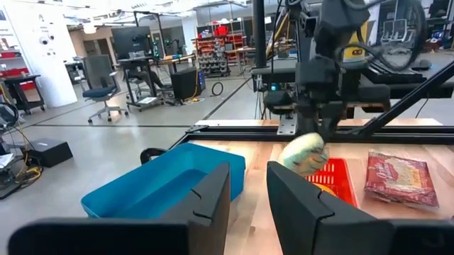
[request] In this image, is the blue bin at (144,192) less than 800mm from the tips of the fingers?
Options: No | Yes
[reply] Yes
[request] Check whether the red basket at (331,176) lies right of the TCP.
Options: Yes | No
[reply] Yes
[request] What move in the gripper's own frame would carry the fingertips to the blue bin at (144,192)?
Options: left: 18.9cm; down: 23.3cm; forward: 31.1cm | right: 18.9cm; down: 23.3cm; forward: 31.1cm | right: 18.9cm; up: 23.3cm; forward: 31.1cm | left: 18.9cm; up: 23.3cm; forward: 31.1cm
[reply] left: 18.9cm; down: 23.3cm; forward: 31.1cm
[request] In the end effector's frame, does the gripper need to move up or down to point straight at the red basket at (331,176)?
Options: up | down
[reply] down
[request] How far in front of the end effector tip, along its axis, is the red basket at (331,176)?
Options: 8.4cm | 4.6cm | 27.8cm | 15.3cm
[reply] 27.8cm
